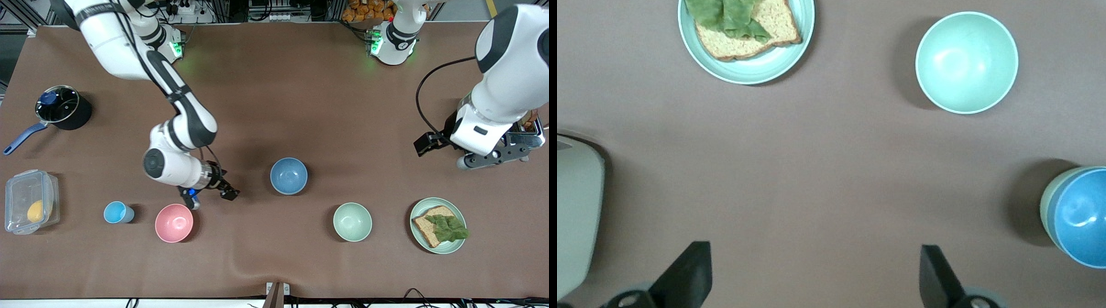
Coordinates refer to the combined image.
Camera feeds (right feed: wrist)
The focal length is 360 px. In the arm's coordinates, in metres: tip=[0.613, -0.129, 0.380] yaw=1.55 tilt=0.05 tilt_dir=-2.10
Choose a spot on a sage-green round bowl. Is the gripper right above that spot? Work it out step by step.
Sage-green round bowl: pixel (1048, 204)
Spot straight below the gripper: (842, 154)
Error right in the picture: about 0.286 m
Error up in the picture: about -0.070 m
Picture right, in the arm's axes = (cos(yaw), sin(yaw)) = (cos(1.55), sin(1.55)) = (0.021, 1.000)
Picture up, in the arm's axes = (-sin(yaw), cos(yaw)) = (-1.000, 0.021)
Move = error right * picture right + error up * picture up = 0.286 * (0.021, 1.000) + (-0.070) * (-1.000, 0.021) = (0.076, 0.285) m
Goal = tip + move = (0.613, -0.129) + (0.076, 0.285) = (0.689, 0.156) m
Distance to move = sqrt(0.076^2 + 0.285^2) = 0.295 m
Lined up (within 0.02 m)? 0.295 >= 0.02, so no
